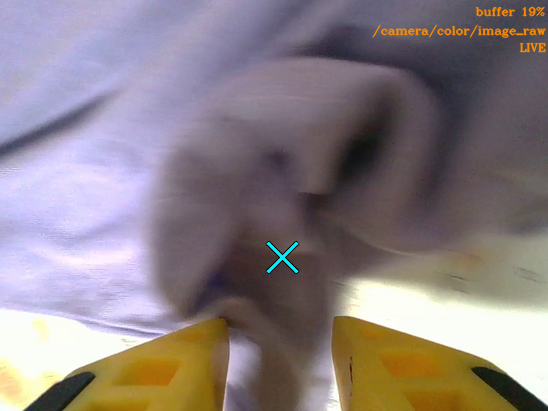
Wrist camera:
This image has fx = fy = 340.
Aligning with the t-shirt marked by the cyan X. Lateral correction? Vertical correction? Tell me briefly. That's 0.0 inches to the right and 0.4 inches up.
